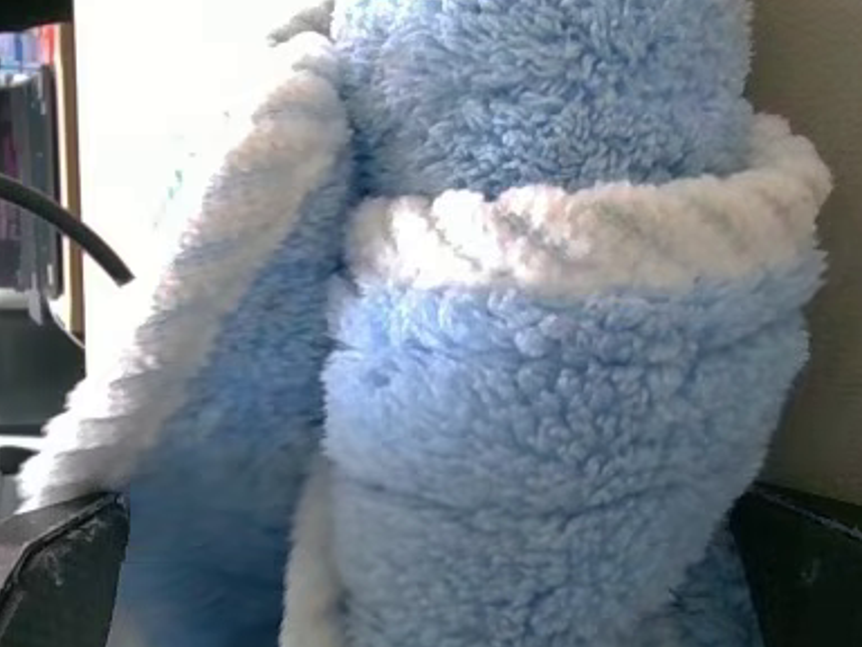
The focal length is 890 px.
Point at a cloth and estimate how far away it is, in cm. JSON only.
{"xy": [438, 394], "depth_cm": 7.5}
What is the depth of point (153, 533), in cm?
10.1
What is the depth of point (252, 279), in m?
0.086
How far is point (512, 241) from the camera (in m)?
0.072
